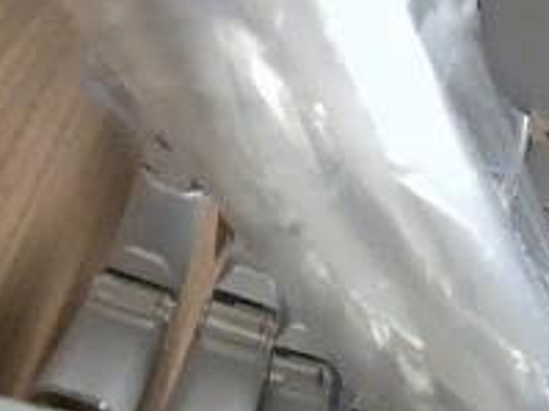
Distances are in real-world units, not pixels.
point (45, 337) to point (4, 373) straight line	19 millimeters
extra camera distance point (500, 6) compared to point (45, 337)	58 millimeters
distant one of point (62, 136), point (4, 373)	Point (62, 136)
